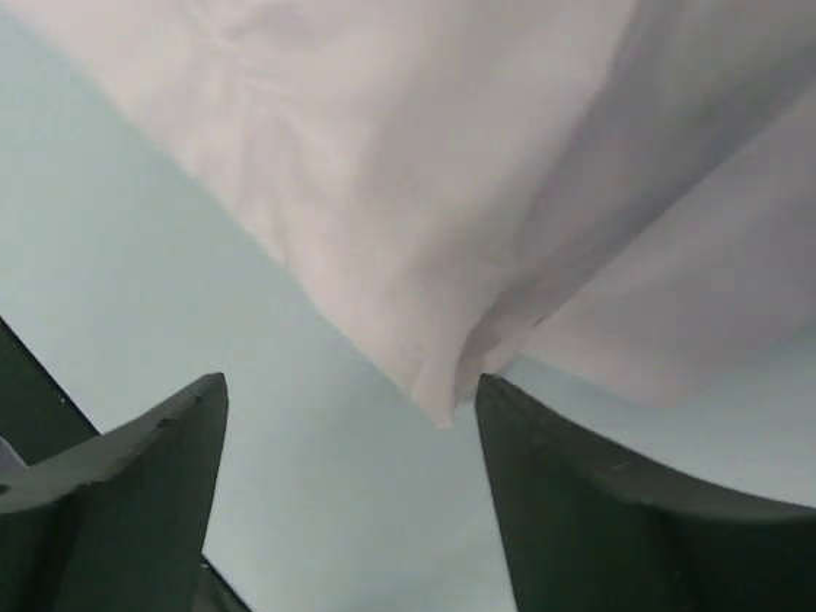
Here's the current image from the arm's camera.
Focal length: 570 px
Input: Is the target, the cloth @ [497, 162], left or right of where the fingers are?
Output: Right
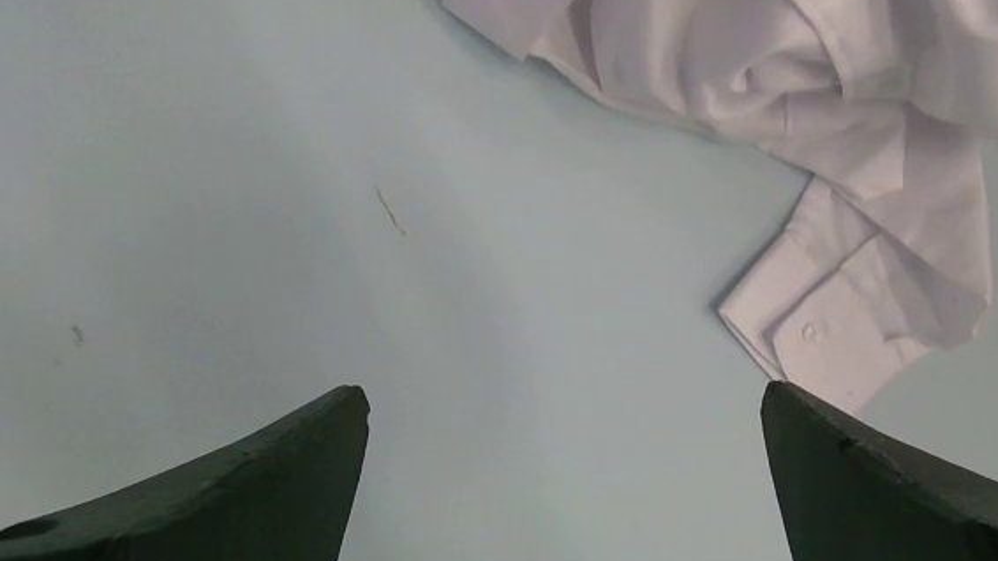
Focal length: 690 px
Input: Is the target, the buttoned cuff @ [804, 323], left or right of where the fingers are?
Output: Right
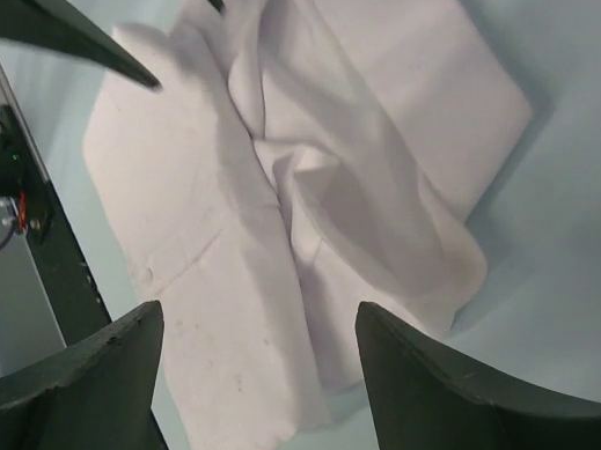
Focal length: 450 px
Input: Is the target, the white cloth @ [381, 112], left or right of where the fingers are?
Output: Right
